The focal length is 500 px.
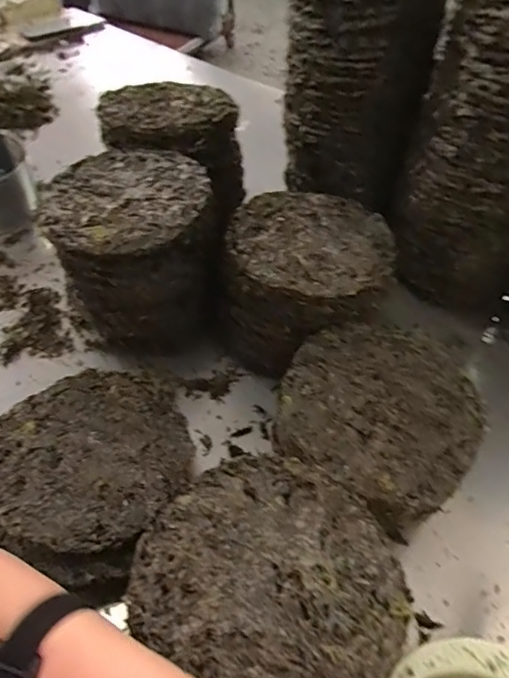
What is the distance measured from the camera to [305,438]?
47.2cm

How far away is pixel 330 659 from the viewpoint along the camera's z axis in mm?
336

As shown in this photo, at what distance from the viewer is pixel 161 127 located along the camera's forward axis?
0.681 meters

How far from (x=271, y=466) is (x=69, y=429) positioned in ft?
0.745

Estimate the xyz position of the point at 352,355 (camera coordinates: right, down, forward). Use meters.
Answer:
(0.106, 0.018, 0.538)

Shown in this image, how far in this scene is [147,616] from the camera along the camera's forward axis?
1.164ft

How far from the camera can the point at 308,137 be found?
0.732m

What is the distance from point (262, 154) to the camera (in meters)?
1.613

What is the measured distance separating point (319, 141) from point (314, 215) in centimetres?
17.0

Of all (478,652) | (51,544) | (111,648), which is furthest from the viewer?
(51,544)

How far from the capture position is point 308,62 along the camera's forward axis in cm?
66.1

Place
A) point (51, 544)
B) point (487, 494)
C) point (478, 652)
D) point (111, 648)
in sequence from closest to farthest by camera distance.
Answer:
point (111, 648) < point (478, 652) < point (51, 544) < point (487, 494)

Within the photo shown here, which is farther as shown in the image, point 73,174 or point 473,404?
point 73,174

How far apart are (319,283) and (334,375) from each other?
98 mm

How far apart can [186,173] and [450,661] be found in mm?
564

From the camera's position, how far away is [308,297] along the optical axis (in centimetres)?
53.1

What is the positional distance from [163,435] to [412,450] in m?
0.254

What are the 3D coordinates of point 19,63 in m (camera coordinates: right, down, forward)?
(-0.593, -0.693, 1.257)

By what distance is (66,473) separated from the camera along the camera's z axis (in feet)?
1.600

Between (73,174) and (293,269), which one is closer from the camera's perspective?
(293,269)

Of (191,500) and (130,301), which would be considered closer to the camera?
(191,500)

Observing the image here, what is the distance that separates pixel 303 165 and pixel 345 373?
40.1 cm

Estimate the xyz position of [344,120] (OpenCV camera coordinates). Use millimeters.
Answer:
(124, -300, 687)
